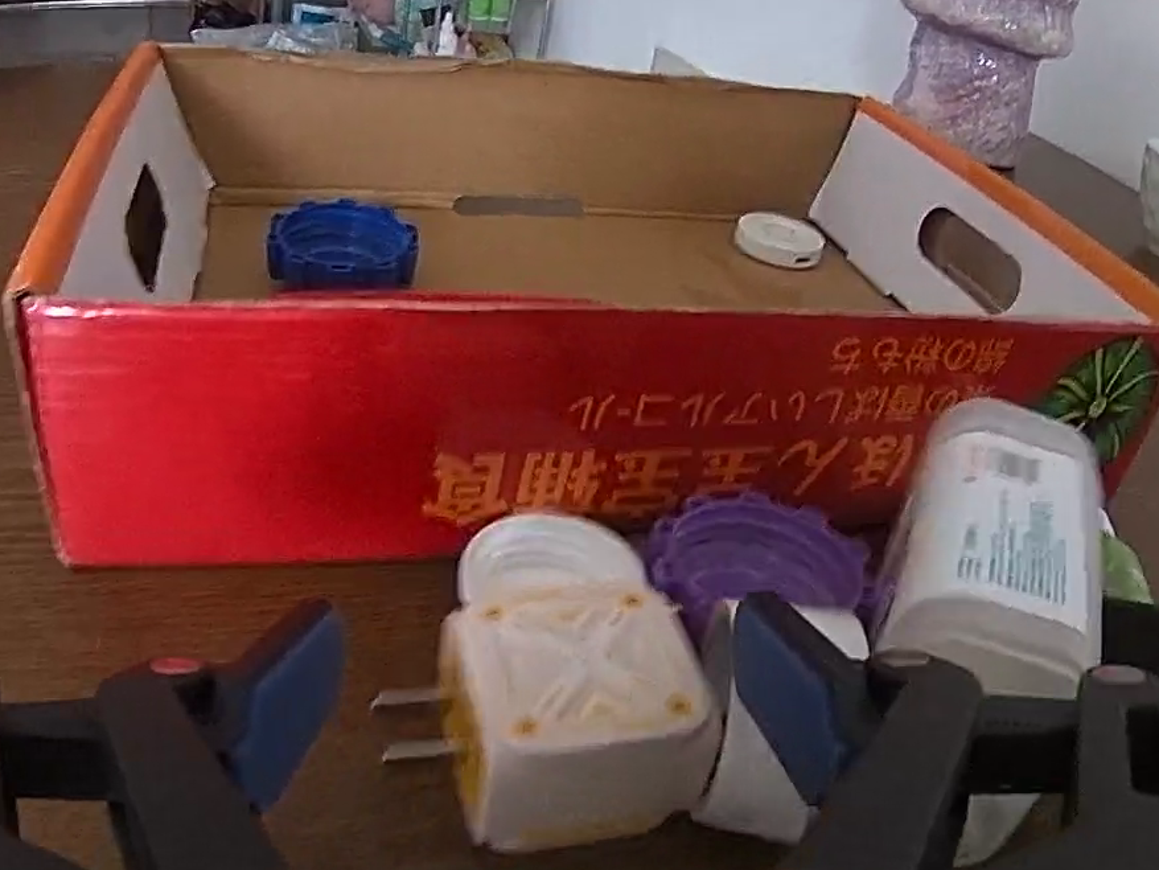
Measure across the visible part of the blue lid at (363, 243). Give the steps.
Real size ≈ 5.3 cm
Endpoints: (267, 245), (417, 243)
Size in pixels = √((417 - 267)² + (245 - 243)²) = 150 px
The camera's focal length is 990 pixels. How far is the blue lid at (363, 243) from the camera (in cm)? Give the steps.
Depth = focal length × real size / size in pixels = 990 × 5.3 / 150 = 35.0 cm
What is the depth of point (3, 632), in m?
0.190
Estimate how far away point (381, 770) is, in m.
0.180
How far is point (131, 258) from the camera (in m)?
0.257
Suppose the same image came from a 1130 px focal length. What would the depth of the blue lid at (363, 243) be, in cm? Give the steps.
Depth = focal length × real size / size in pixels = 1130 × 5.3 / 150 = 39.9 cm
